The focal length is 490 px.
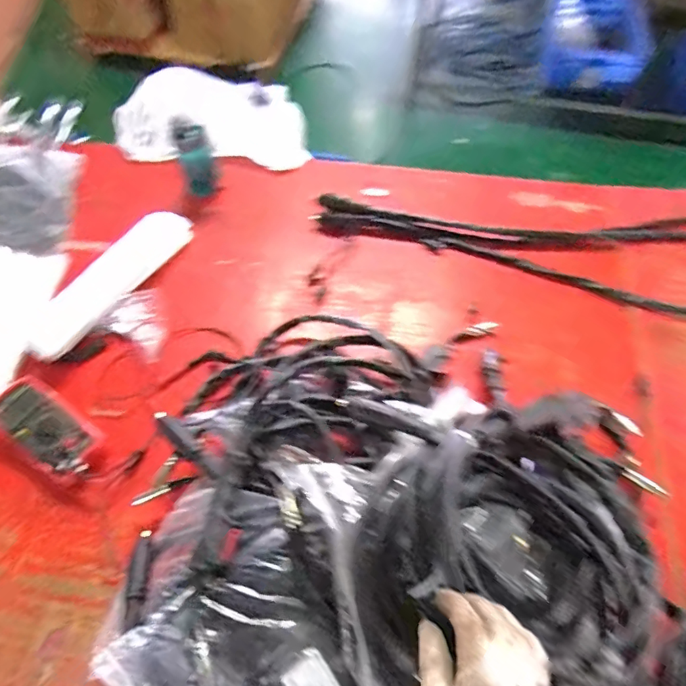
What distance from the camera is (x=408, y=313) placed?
3.085 feet

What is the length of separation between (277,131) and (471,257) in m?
0.589

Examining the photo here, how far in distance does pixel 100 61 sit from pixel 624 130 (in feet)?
7.866

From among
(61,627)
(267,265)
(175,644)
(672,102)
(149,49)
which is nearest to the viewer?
(175,644)

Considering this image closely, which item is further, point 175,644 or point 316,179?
point 316,179

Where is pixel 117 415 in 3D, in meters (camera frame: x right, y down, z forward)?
(-0.393, 0.127, 0.834)

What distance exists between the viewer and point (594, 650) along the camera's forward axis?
52.1 cm

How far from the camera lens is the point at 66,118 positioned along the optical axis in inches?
45.88

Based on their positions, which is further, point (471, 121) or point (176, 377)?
point (471, 121)

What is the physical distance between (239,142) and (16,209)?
1.716 ft

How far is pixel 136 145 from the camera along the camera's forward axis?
3.702 ft

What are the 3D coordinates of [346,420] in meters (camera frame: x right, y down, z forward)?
(0.004, 0.118, 0.738)

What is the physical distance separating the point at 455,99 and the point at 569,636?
7.632 feet

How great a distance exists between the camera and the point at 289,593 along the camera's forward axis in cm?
58.3

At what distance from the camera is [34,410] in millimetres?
785

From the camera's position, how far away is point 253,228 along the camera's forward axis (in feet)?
3.414

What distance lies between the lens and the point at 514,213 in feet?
3.508

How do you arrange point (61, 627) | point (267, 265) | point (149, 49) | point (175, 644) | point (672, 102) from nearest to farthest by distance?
point (175, 644)
point (61, 627)
point (267, 265)
point (672, 102)
point (149, 49)

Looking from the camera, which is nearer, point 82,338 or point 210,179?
point 82,338

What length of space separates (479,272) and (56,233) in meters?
0.874

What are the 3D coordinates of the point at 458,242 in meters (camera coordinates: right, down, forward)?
(0.239, -0.208, 1.027)

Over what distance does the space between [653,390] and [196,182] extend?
987mm

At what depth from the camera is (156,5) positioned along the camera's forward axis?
2.264 meters
